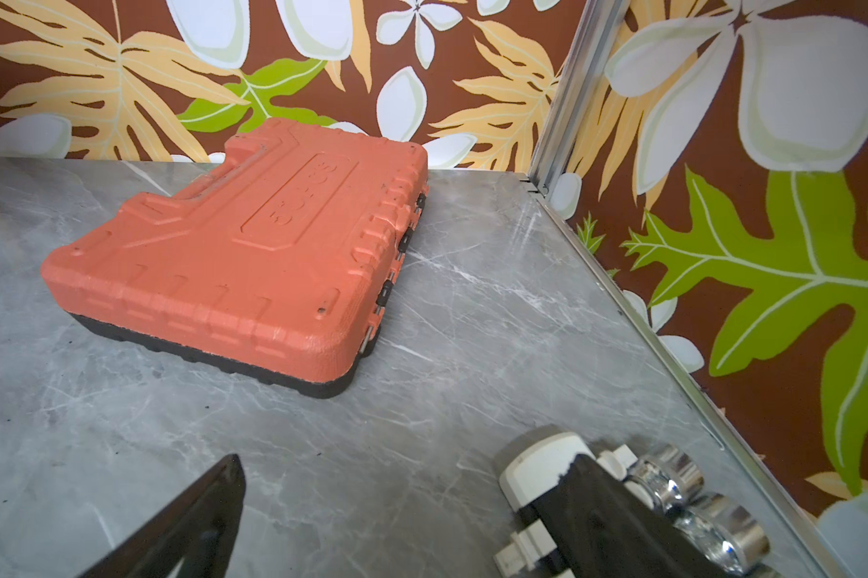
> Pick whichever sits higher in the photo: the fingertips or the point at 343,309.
The point at 343,309
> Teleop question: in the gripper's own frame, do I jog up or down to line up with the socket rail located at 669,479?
Down
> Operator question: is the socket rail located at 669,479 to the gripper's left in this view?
No
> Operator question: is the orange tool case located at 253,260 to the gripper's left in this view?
Yes
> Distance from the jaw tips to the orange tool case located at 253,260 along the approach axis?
0.123 meters
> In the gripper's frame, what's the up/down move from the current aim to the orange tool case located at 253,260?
Up: 0.012 meters
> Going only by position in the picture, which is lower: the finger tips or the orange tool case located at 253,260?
The finger tips
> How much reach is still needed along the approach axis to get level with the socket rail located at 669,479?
0.046 meters
